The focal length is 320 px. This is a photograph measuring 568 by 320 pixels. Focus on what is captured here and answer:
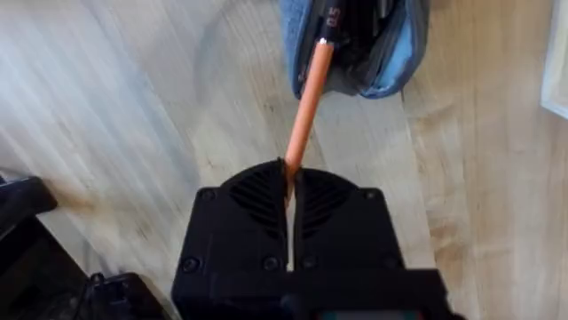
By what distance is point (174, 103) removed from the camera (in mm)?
323

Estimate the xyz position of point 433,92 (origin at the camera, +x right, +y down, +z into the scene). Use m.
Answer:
(0.140, -0.060, 0.312)

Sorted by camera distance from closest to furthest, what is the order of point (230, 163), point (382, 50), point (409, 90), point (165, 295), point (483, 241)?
1. point (382, 50)
2. point (409, 90)
3. point (230, 163)
4. point (483, 241)
5. point (165, 295)

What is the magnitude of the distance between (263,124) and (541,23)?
0.266 meters

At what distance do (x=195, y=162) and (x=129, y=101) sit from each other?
89 mm

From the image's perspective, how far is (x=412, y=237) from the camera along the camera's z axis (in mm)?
384

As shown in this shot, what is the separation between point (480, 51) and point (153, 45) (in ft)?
0.986

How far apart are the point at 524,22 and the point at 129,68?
36.2cm

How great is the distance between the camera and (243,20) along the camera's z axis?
0.949 feet

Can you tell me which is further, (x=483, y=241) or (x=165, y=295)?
(x=165, y=295)

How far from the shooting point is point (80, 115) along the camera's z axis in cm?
33.1

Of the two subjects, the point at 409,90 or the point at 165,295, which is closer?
the point at 409,90

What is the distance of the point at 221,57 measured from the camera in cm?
30.3

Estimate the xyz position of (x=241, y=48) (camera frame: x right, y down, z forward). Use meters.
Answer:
(-0.042, -0.099, 0.299)

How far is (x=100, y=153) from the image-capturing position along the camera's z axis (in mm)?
350

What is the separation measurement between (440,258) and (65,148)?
449 mm

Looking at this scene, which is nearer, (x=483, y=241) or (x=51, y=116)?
(x=51, y=116)

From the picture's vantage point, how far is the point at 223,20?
0.289m

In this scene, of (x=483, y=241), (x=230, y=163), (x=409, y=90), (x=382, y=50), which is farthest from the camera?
(x=483, y=241)

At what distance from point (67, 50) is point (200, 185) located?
18.1 centimetres

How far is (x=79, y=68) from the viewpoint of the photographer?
1.020 ft

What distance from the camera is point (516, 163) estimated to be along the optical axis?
1.120 feet

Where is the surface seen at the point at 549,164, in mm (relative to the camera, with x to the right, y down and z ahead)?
(277, 10, 342)
